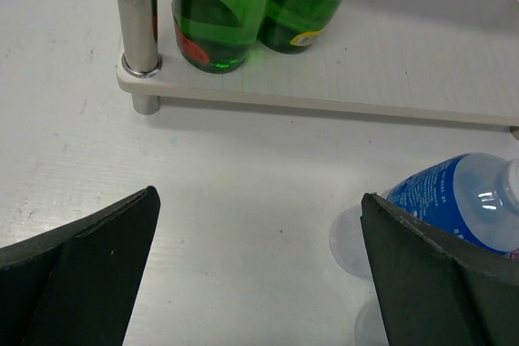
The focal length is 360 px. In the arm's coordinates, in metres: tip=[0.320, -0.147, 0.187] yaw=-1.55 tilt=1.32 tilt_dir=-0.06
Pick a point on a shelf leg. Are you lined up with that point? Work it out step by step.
Shelf leg: at (147, 105)
Spot straight below the gripper: (204, 258)
Offset right in the image: about -0.065 m
Offset up in the image: about 0.128 m
Image right, in the arm's axes = (cos(yaw), sin(yaw)) = (cos(-1.55), sin(-1.55)) = (0.021, -1.000)
Image up, in the arm's axes = (-sin(yaw), cos(yaw)) = (1.000, 0.021)
Move = offset right * image right + offset up * image up = -0.065 * (0.021, -1.000) + 0.128 * (1.000, 0.021) = (0.127, 0.068) m
New position = tip + move = (0.320, -0.147) + (0.127, 0.068) = (0.447, -0.079) m
Distance to move = sqrt(0.127^2 + 0.068^2) = 0.144 m
Lined up (within 0.02 m)? 0.144 >= 0.02, so no
